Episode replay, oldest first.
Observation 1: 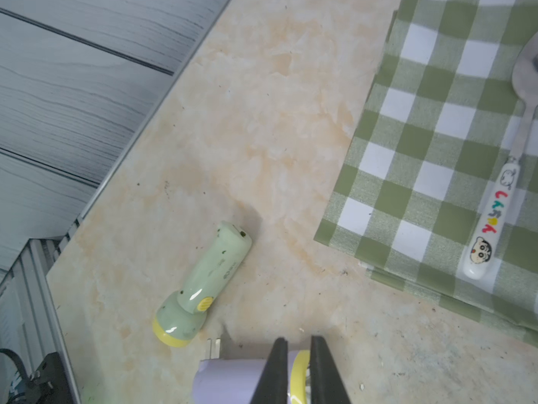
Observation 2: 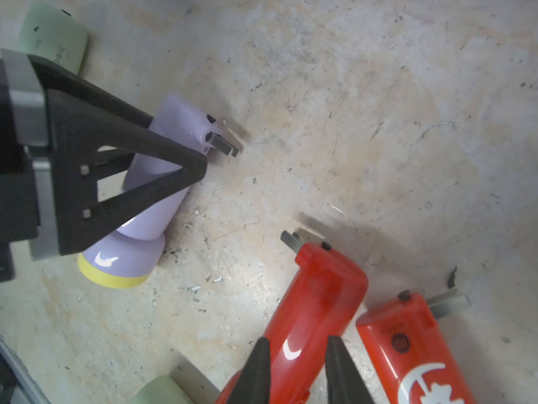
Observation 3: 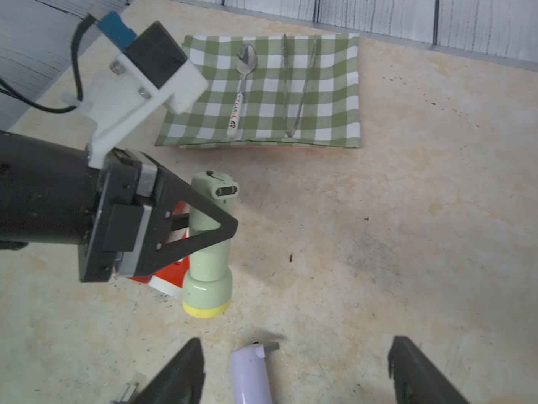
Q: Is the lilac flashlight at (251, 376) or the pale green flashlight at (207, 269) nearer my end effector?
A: the pale green flashlight
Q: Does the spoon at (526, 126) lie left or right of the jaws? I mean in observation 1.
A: right
